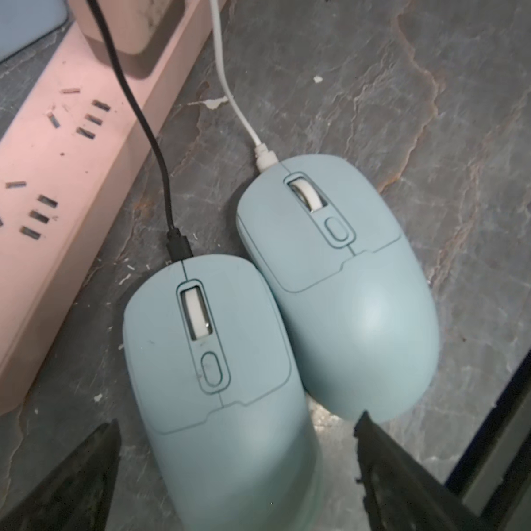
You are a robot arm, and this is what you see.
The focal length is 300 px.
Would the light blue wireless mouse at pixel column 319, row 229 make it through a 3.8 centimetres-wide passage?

No

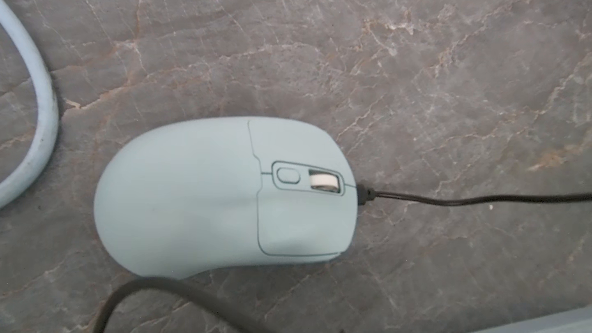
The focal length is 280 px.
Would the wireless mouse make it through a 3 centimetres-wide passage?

No

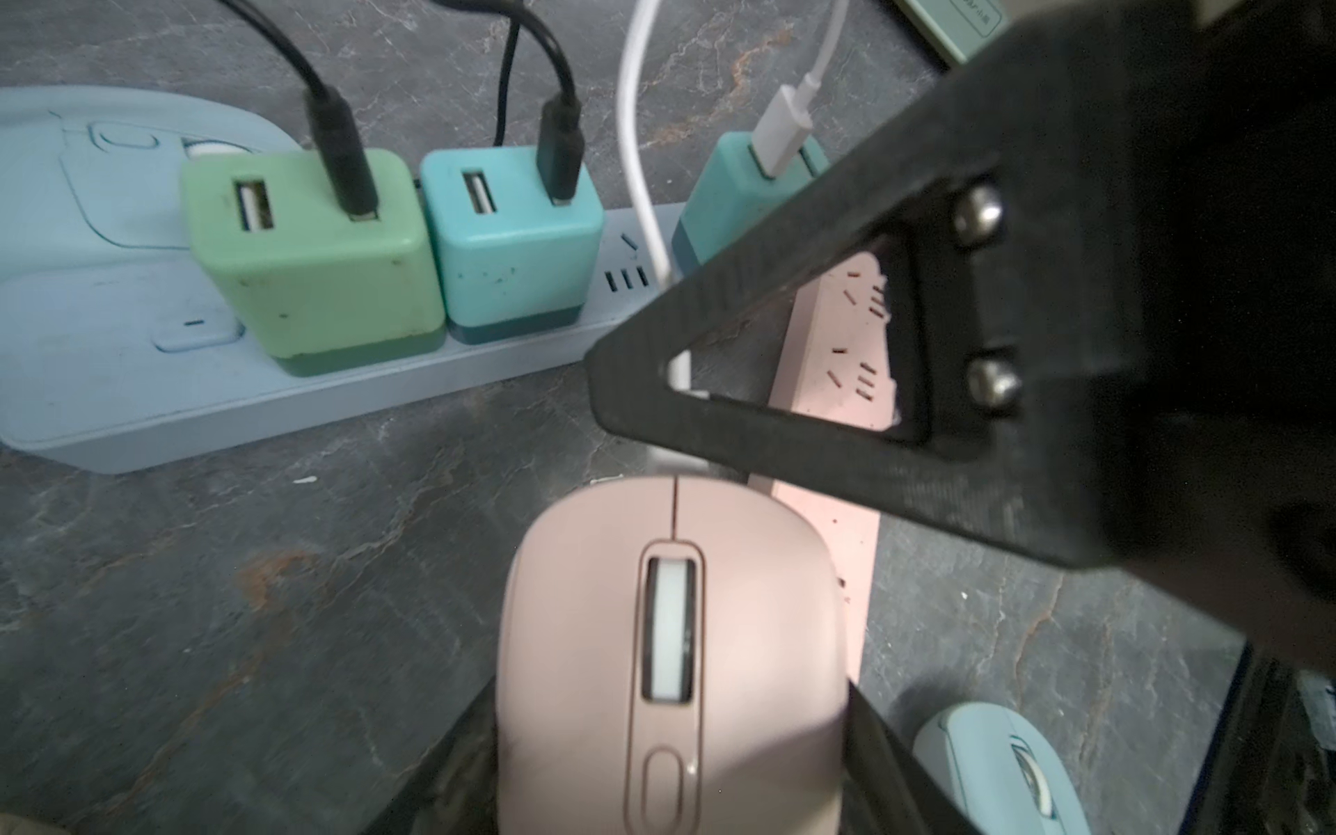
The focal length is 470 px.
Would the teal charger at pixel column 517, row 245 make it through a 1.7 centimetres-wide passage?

No

